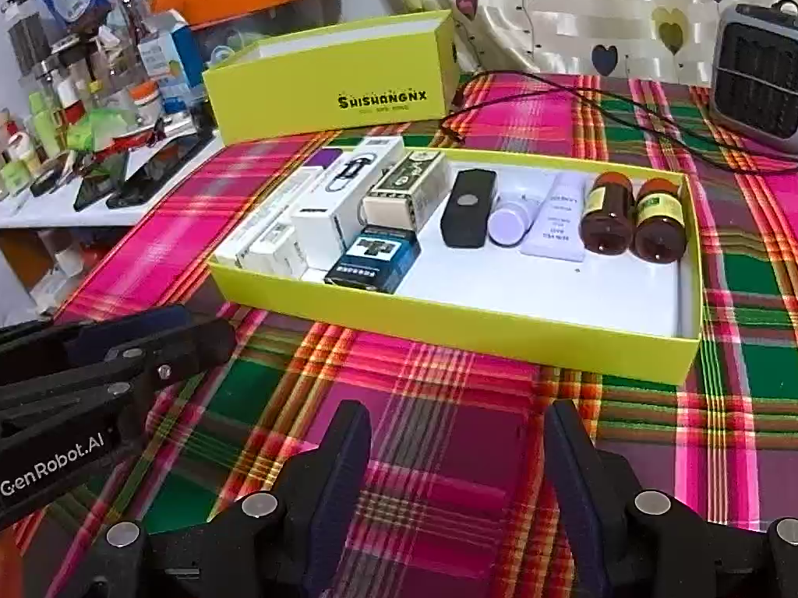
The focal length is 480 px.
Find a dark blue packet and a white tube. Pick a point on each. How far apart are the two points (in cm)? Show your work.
Dark blue packet: at (372, 258), depth ≈ 27.5 cm
White tube: at (556, 218), depth ≈ 29.3 cm
Offset in the image plane ≈ 11.3 cm
Depth offset = 29.3 − 27.5 = 1.8 cm
Distance = √(offset in the image plane² + depth offset²) = √(11.3² + 1.8²) = 11.4 cm
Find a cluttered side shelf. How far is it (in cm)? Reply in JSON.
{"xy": [75, 172], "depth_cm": 56.5}
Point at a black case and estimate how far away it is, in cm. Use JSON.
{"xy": [467, 208], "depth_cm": 29.5}
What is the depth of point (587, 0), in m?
0.55
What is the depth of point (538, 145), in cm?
41.0
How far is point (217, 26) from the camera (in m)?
0.59
